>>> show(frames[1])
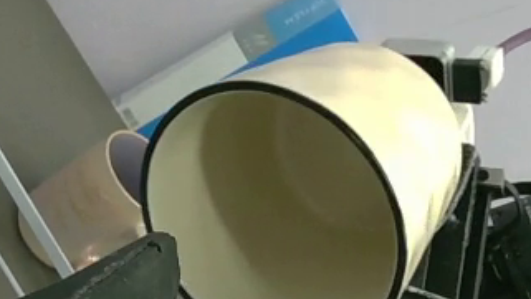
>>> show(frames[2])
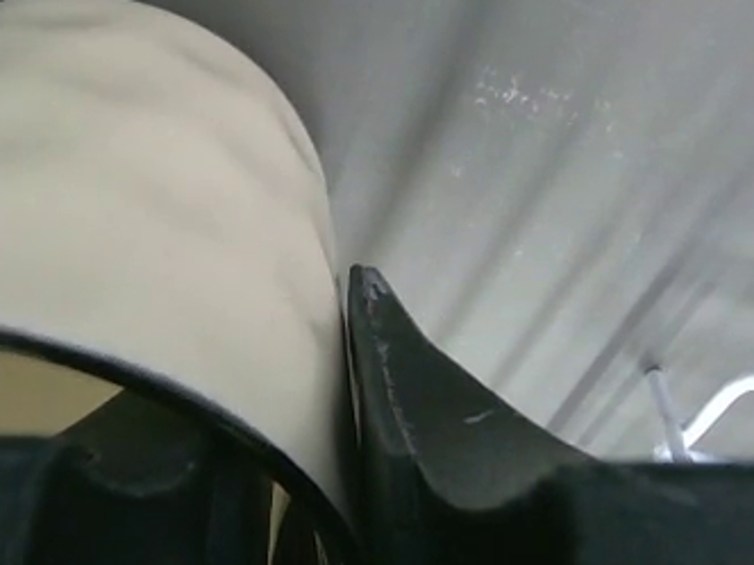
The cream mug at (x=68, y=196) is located 6.3 cm from the end effector's fingertips.
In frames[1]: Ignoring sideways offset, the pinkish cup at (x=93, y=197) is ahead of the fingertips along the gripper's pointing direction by 23.7 cm.
